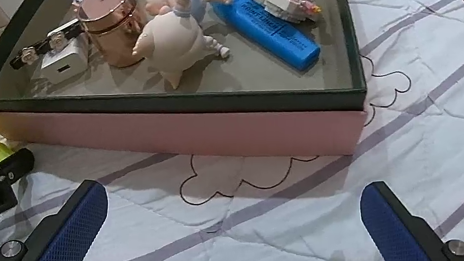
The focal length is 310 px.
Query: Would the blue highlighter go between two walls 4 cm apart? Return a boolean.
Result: true
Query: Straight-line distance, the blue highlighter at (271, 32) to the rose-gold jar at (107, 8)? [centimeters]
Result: approximately 12 cm
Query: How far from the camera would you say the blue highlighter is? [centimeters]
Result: approximately 20 cm
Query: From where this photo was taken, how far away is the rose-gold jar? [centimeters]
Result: approximately 19 cm
